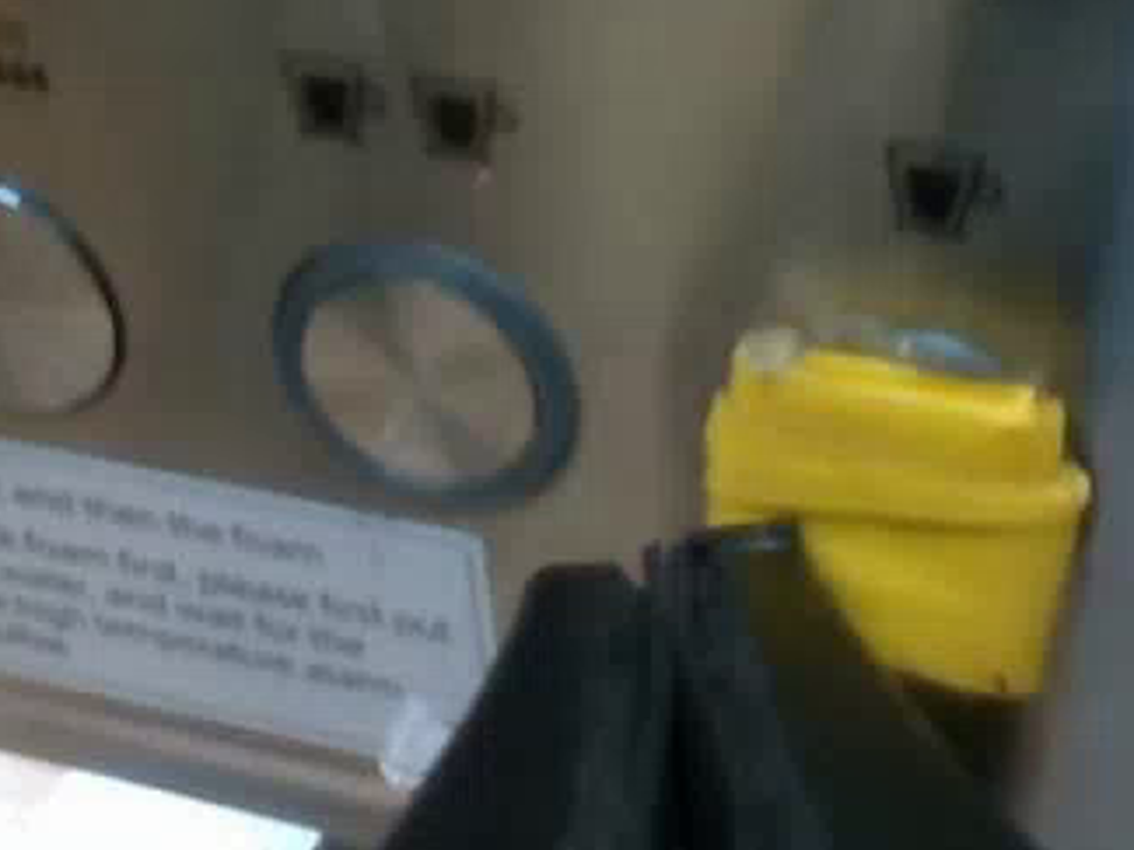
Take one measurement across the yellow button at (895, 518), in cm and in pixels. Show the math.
Real span ≈ 2.2 cm
Edge pixels: (704, 479), (1071, 555)
Span in pixels = √((1071 − 704)² + (555 − 479)²) = 375 px
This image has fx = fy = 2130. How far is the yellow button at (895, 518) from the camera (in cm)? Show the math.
Distance from the camera = focal length × real span / span in pixels = 2130 × 2.2 / 375 = 12.5 cm
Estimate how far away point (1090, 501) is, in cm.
12.7
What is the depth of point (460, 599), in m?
0.148
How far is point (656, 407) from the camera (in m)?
0.133
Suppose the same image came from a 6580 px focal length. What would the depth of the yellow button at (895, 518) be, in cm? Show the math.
Distance from the camera = focal length × real span / span in pixels = 6580 × 2.2 / 375 = 38.6 cm
